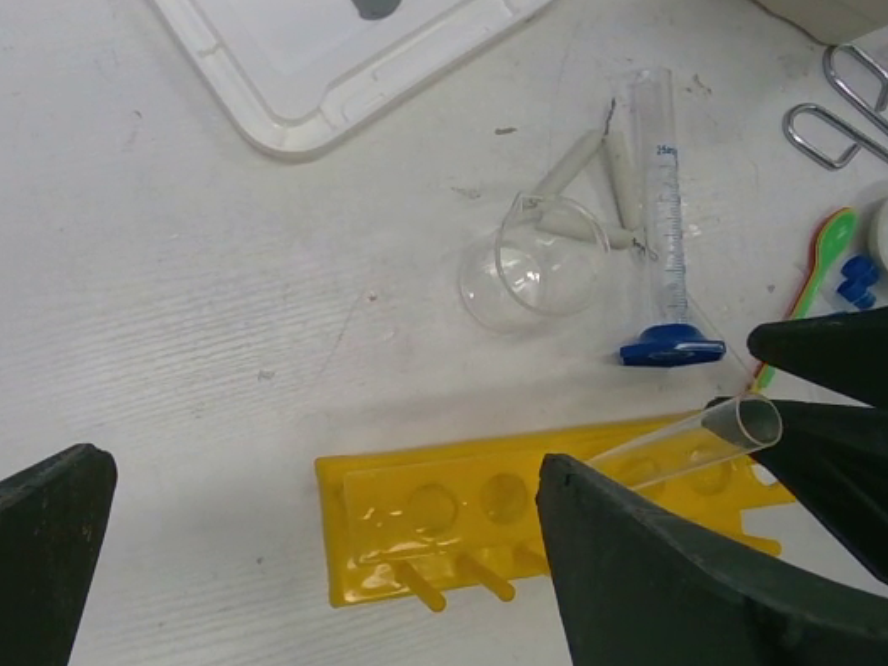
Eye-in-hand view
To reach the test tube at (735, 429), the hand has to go right.
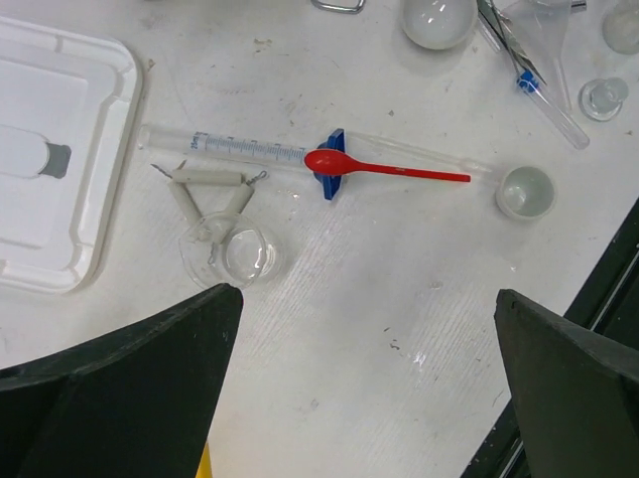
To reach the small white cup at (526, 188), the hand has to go right.
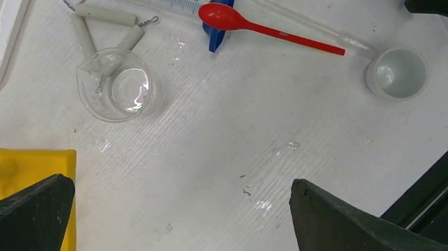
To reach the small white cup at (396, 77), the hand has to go right.
